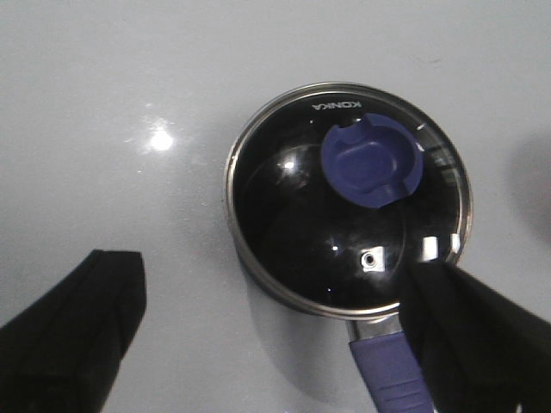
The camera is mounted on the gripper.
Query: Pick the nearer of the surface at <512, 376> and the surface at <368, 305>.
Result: The surface at <512, 376>
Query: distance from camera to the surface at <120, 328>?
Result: About 8.7 centimetres
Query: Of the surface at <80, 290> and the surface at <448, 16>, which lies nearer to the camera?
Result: The surface at <80, 290>
